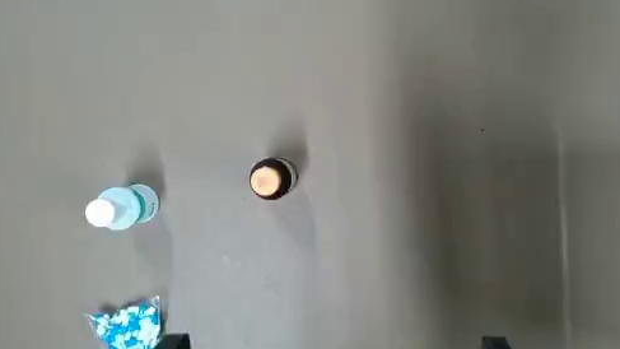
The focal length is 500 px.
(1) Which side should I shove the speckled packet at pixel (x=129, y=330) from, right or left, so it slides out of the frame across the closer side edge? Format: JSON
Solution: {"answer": "right"}
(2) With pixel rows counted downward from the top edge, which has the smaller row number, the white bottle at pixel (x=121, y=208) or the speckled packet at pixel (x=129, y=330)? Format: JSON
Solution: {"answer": "the white bottle"}
